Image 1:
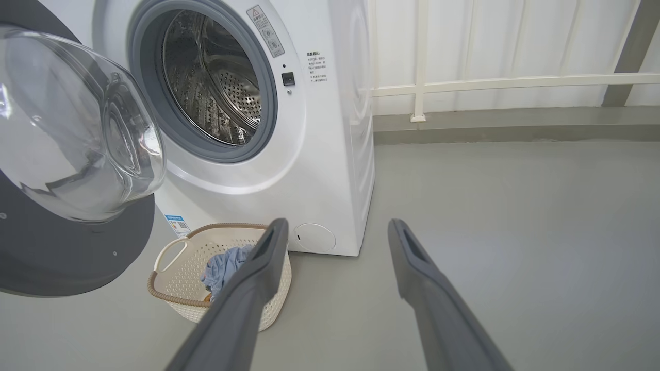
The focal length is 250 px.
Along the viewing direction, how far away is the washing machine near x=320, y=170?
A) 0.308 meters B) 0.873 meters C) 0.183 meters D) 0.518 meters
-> D) 0.518 meters
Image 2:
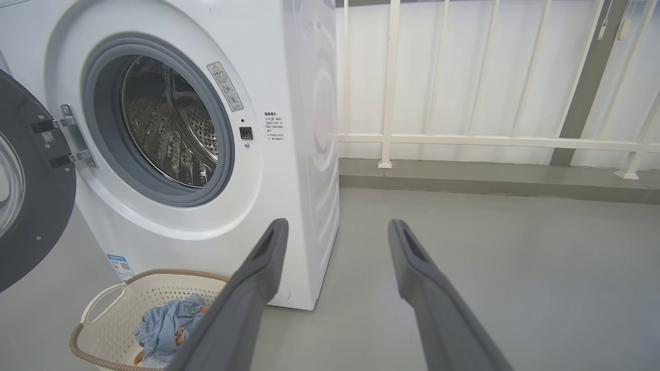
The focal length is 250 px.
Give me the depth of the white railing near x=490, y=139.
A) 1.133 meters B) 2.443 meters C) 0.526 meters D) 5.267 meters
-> A) 1.133 meters
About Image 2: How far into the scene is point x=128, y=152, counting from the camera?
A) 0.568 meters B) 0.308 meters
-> A) 0.568 meters
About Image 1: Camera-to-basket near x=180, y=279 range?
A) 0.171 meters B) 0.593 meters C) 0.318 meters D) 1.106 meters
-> B) 0.593 meters
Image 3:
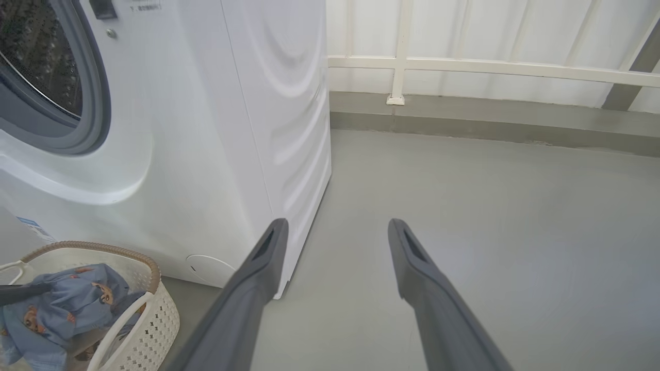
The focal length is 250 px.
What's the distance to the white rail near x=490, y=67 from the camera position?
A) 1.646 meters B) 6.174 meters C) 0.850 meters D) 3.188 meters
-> C) 0.850 meters
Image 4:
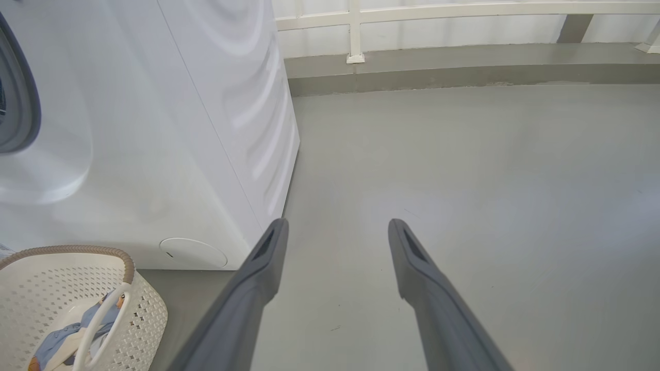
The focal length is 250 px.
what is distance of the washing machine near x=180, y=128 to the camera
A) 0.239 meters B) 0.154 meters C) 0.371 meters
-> A) 0.239 meters
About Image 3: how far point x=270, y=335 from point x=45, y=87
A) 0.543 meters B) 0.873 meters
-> A) 0.543 meters
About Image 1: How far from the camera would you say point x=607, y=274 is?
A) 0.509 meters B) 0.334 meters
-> A) 0.509 meters
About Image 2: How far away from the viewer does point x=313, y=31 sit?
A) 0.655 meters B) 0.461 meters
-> B) 0.461 meters
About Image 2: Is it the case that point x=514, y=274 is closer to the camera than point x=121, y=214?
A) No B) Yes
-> A) No
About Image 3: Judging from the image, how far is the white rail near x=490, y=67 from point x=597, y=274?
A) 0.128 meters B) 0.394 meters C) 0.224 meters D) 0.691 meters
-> D) 0.691 meters
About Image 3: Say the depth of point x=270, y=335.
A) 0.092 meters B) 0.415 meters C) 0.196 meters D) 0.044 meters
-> B) 0.415 meters
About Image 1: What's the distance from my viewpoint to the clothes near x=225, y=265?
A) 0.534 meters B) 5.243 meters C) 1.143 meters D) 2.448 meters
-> A) 0.534 meters
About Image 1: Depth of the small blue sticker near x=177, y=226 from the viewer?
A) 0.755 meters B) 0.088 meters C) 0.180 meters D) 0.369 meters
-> A) 0.755 meters
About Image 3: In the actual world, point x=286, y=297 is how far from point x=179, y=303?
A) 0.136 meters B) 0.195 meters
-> B) 0.195 meters
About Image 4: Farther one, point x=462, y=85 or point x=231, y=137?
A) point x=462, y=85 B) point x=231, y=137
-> A) point x=462, y=85
